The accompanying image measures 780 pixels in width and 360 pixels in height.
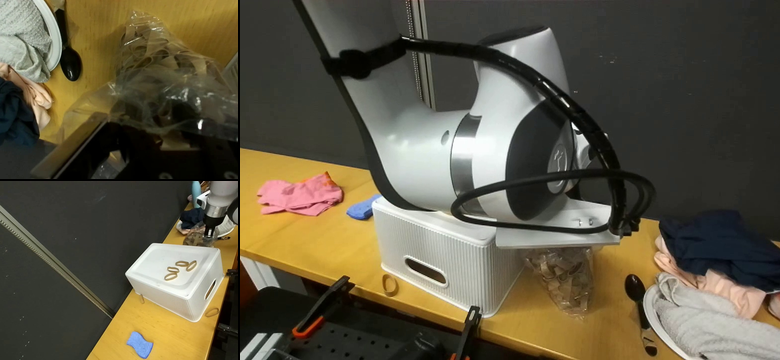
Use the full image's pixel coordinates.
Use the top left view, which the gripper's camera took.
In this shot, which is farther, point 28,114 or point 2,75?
point 28,114

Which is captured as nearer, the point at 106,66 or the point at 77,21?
the point at 77,21

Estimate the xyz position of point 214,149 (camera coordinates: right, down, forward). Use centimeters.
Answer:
(4.3, 2.7, 8.1)

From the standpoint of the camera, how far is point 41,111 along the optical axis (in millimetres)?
360

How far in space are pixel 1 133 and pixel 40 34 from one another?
0.167m

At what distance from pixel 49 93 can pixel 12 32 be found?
0.156 m

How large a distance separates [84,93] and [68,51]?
9.2 centimetres

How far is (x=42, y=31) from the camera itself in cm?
25.9

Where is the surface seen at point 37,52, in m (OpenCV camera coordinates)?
(-0.125, -0.057, 0.283)

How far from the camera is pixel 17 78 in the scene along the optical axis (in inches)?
12.66

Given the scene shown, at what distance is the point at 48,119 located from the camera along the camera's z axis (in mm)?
382

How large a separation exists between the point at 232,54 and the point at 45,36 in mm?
258

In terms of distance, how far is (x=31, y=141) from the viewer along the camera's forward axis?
0.340 metres

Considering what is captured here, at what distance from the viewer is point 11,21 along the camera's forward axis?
23.6 centimetres

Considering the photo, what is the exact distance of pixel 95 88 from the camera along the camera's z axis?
339 millimetres

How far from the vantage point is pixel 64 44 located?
277mm

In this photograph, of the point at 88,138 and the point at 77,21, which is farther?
the point at 77,21

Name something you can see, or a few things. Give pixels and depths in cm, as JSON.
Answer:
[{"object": "white plate", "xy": [54, 41], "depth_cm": 27.8}, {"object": "grey towel", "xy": [6, 22], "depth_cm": 23.7}, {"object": "black spoon", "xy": [70, 63], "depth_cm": 29.7}]
